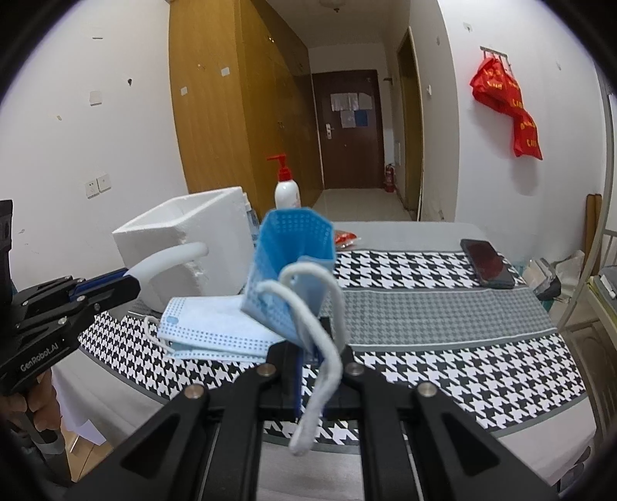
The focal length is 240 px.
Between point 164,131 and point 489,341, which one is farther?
point 164,131

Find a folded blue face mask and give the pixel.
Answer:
(291, 270)

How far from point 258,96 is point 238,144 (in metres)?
0.450

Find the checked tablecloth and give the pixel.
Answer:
(444,328)

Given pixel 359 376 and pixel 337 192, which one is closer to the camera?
pixel 359 376

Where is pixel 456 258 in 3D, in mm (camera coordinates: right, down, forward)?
(293, -9, 403)

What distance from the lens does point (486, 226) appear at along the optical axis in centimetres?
116.2

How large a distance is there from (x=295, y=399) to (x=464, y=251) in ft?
1.557

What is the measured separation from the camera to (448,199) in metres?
1.284

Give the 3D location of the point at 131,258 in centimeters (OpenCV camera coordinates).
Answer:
(-28.2, -0.6, 29.8)

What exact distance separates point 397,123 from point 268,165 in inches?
85.36

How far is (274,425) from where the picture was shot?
0.191 metres

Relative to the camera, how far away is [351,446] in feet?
0.536

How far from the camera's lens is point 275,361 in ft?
0.283

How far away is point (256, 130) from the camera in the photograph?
1440 mm

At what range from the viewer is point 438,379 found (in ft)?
0.680

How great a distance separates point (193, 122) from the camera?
4.286 feet

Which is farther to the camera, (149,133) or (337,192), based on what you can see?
(337,192)

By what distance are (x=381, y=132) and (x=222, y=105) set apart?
9.289 feet
